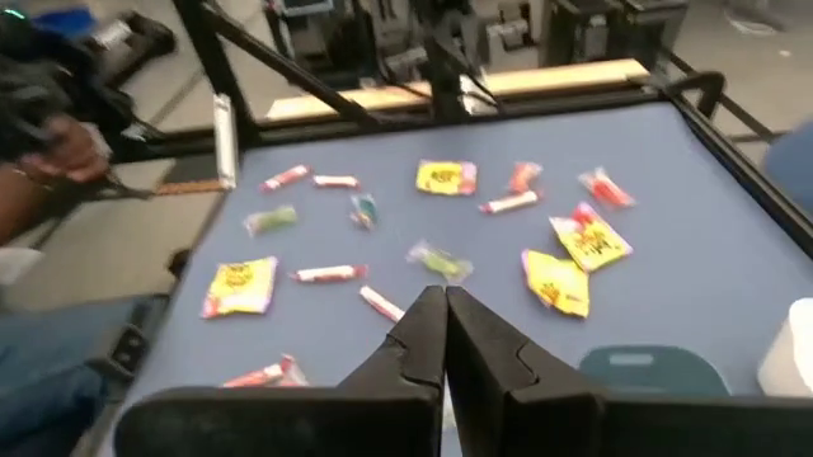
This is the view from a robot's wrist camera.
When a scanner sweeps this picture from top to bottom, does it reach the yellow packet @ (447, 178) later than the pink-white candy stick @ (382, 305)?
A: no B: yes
A
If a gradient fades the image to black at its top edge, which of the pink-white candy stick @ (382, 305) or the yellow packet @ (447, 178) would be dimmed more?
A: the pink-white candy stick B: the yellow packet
B
